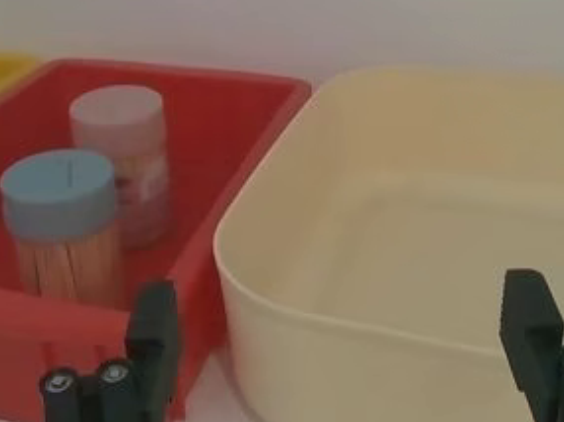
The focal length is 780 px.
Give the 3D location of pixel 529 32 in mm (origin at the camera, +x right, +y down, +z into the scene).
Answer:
(154, -111, 467)

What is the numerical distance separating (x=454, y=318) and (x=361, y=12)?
21.9cm

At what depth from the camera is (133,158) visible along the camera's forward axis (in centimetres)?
39.9

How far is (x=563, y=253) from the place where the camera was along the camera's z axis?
41.2cm

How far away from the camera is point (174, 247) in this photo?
42.9 centimetres

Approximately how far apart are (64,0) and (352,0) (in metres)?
0.213

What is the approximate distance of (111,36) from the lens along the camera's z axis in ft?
1.831

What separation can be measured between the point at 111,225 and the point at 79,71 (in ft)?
0.579

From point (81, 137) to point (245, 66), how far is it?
0.574ft

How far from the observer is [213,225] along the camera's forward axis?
32.6 cm

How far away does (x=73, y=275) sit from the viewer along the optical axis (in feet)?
1.141

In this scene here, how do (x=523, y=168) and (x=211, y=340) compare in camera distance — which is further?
(x=523, y=168)

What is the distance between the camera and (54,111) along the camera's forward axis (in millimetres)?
493

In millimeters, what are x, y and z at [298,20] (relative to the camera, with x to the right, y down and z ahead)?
(11, -128, 512)

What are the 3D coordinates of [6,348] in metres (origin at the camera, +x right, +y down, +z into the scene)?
(-0.104, 0.051, 0.304)

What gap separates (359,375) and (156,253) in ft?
0.592

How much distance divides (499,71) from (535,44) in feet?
0.095

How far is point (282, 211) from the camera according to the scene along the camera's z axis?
384 millimetres

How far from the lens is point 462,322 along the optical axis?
0.375 metres
